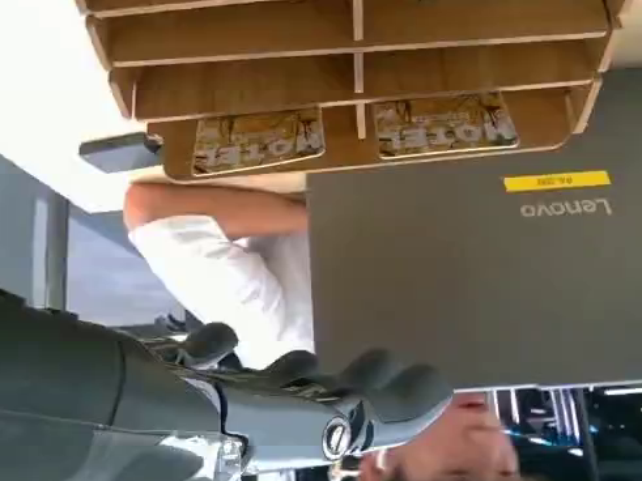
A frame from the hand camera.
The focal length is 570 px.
Give me the depth of the surface at column 260, row 132. No need to be exact. -> about 24 centimeters
distance from the surface at column 127, row 26 to the surface at column 349, row 245? No need to be exact. -> about 21 centimeters
distance from camera to the surface at column 127, row 26? No need to be exact. -> about 22 centimeters
what depth is the surface at column 429, row 211 at
No need to be exact. -> about 40 centimeters
Roughly how far is the surface at column 260, row 132 from the surface at column 506, row 75 in the actual scene? No need to be exact. -> about 11 centimeters
The surface at column 506, row 75 closer than 14 centimeters to the lens? -> no
